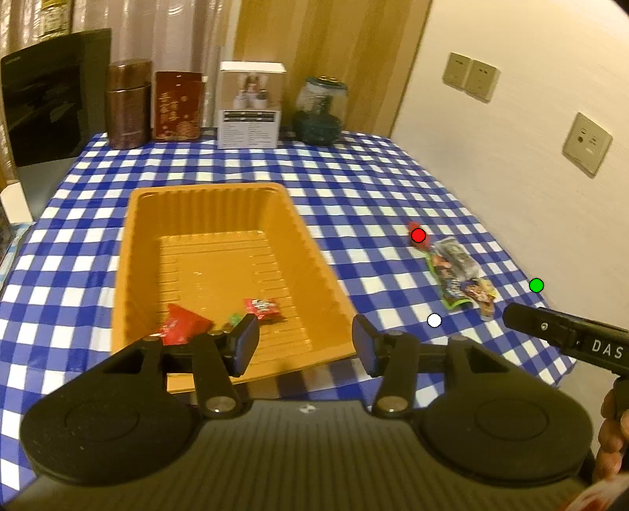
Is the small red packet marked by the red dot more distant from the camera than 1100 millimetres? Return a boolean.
False
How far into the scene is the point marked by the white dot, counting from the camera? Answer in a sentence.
The point marked by the white dot is at a depth of 350 millimetres.
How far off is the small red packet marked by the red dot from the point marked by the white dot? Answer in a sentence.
The straight-line distance between the point marked by the white dot and the small red packet marked by the red dot is 151 millimetres.
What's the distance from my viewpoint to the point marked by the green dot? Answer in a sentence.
The camera sees the point marked by the green dot at a depth of 442 millimetres.
